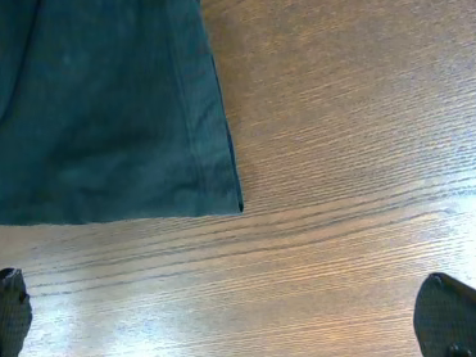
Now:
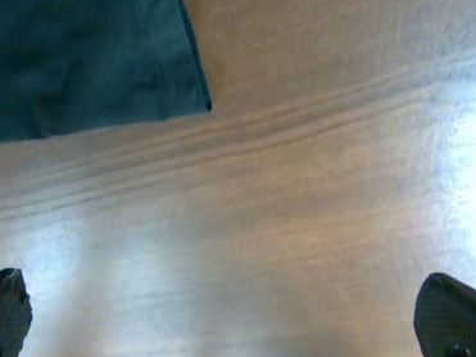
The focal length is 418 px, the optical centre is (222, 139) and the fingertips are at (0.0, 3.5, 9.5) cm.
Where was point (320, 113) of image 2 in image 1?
[345, 218]
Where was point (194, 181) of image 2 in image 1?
[223, 272]
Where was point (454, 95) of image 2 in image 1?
[469, 209]
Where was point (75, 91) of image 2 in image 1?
[120, 187]
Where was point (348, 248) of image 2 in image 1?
[370, 348]
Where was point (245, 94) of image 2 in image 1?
[276, 196]
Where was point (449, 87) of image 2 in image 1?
[464, 202]
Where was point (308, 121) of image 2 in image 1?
[334, 224]
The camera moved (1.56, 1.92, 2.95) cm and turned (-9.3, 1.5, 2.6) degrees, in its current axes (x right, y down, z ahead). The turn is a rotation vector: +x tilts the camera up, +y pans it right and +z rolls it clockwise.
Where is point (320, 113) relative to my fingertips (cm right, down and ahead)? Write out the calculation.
In image 1: (345, 218)
Lens distortion: small
Without the rotation = (345, 218) rotated by (9.3, -1.5, -2.6) degrees = (333, 144)
Parallax in y = 144 - 113 = 31 px
Pixels from centre = 144 - 139 = 5 px
Depth = (focal length · move down - pixels from centre · move ahead) / parallax = (418 · 1.92 - 5 · 2.95) / 31 = (802.56 - 14.75) / 31 = 787.81 / 31 = 25.4 cm
Right of the camera = (x - centre x) · depth / focal length = (320 - 222) · 25.4 / 418 = 6.0 cm
Down from the camera = (y - centre y) · depth / focal length = (113 - 139) · 25.4 / 418 = -1.6 cm
Offset = (right, down, depth) - fingertips = (6.0, -1.6, 25.4) - (0.0, 3.5, 9.5) = (6.0, -5.1, 15.9) cm
Would the fingertips close on that exact spot? no
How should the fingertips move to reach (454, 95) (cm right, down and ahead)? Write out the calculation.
In image 1: (469, 209)
Lens distortion: small
Without the rotation = (469, 209) rotated by (9.3, -1.5, -2.6) degrees = (453, 129)
Parallax in y = 129 - 95 = 34 px
Pixels from centre = 129 - 139 = -10 px
Depth = (focal length · move down - pixels from centre · move ahead) / parallax = (418 · 1.92 - (-10) · 2.95) / 34 = (802.56 - (-29.5)) / 34 = 832.06 / 34 = 24.5 cm
Right of the camera ≈ 13.8 cm
Down from the camera ≈ -2.6 cm
Offset = (right, down, depth) - fingertips = (13.8, -2.6, 24.5) - (0.0, 3.5, 9.5) = (13.8, -6.1, 15.0) cm
Would the fingertips close on that exact spot? no
